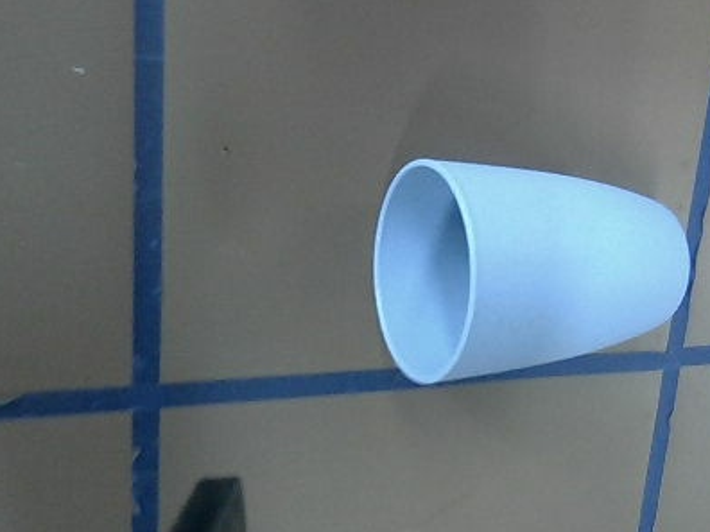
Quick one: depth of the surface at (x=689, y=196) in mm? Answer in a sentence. It's roughly 367 mm from the lens.
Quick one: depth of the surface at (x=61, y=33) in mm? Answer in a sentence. It's roughly 282 mm from the lens.
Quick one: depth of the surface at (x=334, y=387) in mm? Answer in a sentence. It's roughly 339 mm from the lens.
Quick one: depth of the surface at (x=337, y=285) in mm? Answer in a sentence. It's roughly 329 mm from the lens.
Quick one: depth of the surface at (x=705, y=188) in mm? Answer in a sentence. It's roughly 369 mm from the lens.
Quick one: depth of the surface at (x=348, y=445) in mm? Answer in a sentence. It's roughly 347 mm from the lens.
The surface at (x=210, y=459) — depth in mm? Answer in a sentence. The camera is 331 mm from the surface at (x=210, y=459).
